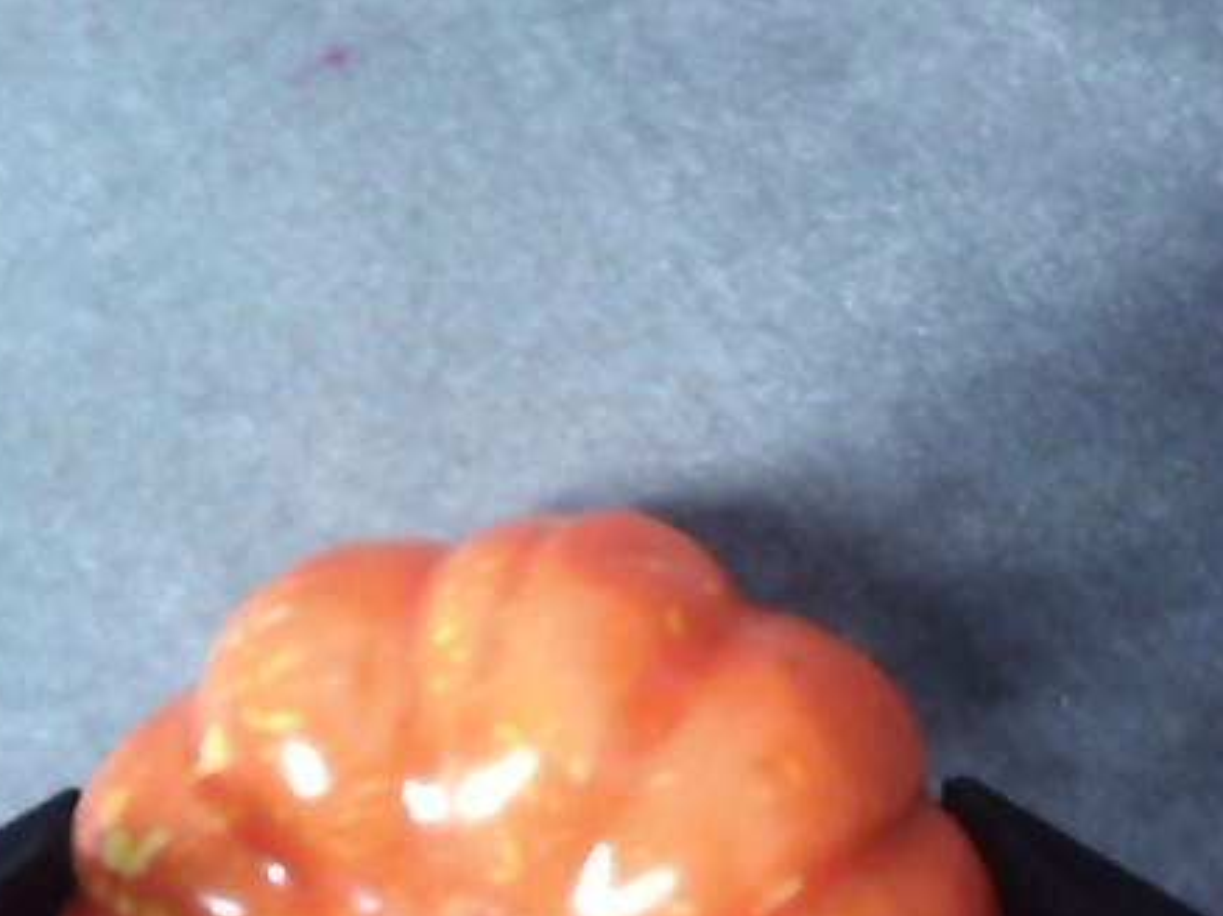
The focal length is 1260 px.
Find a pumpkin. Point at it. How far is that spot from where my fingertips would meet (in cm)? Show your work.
Where the fingertips would meet: at (526, 826), depth: about 12.3 cm
Pumpkin: at (529, 869), depth: about 8.4 cm
Ahead = object depth - fingertip depth = 8.4 - 12.3 = -3.9 cm
Right of the fingertips: about 0.0 cm
Down from the fingertips: about -0.7 cm
Straight-line distance = sqrt(ahead^2 + right^2 + down^2) = sqrt((-3.9)^2 + 0.0^2 + (-0.7)^2) = 4.0 cm
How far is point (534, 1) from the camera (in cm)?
13.7
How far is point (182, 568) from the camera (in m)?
0.144
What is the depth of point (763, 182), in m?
0.134
